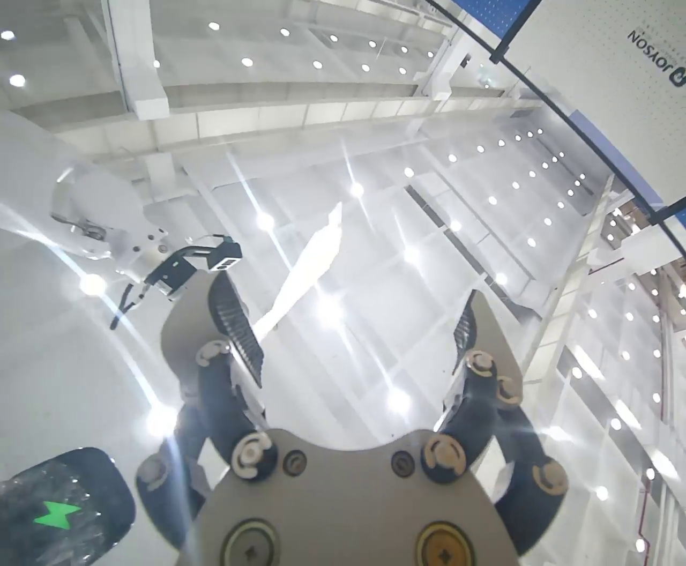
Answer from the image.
What depth would a depth sensor at the camera report for the surface at x=579, y=519, in feet? -> 9.4 feet
When you look at this photo, can you tell me which of the two, the surface at x=559, y=50 or the surface at x=94, y=253, is positioned farther away from the camera that took it? -> The surface at x=559, y=50
Guess how far the surface at x=98, y=343 is from the lens. [feet] -> 7.4 feet
What's the distance from my viewpoint to the surface at x=163, y=387, in feet? -> 7.4 feet
How far off is the surface at x=613, y=83 from whoever took this picture, in feet? -> 4.1 feet
